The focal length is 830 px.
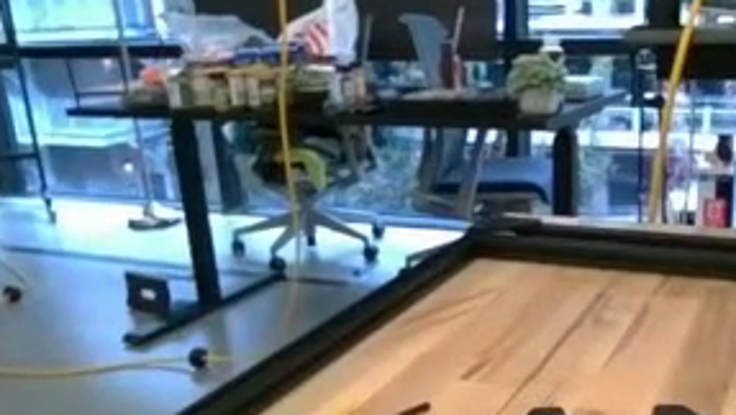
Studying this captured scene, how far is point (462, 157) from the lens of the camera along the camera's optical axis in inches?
129.58

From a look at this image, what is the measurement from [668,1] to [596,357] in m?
0.79

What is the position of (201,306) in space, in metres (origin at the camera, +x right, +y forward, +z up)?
(-0.629, 3.376, -0.393)

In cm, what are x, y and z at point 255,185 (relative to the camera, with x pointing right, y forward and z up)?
(-50.7, 411.7, 9.0)

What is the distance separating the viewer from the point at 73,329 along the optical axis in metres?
3.30

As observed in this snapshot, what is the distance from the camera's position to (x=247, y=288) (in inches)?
139.71

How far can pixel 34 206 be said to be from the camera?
5.19 m

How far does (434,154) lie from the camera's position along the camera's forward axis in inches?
131.02

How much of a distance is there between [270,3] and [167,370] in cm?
187.9

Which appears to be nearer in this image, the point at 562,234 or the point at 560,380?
the point at 560,380

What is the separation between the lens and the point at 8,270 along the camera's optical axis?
4.13m

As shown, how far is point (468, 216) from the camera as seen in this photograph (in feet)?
10.80

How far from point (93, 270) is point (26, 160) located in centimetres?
136.8

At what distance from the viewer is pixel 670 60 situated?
1.17 m

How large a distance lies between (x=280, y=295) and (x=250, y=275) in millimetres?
263

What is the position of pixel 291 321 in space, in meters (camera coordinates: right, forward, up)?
(-0.277, 3.207, -0.436)

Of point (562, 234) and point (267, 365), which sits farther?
point (562, 234)

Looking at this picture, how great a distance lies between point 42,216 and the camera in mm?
4972

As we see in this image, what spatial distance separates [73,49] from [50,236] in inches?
40.73

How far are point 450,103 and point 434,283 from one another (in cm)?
150.8
